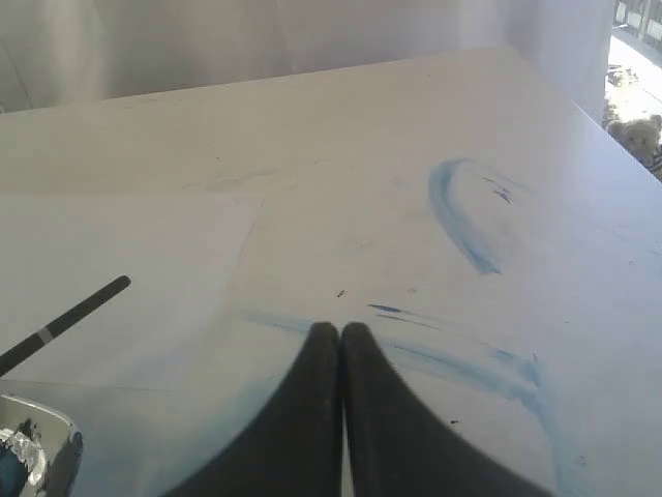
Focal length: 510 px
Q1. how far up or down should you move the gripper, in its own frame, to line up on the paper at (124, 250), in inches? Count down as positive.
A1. 3.7

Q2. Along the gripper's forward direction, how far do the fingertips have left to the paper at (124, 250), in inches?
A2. 11.5

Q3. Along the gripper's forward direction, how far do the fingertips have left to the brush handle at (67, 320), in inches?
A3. 7.1

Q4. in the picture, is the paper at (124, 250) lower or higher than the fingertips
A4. higher

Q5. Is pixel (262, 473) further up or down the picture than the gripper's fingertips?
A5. down

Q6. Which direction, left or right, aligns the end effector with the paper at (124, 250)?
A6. left

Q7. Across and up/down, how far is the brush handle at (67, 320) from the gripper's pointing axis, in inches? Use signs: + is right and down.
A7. (-6.4, 3.7)

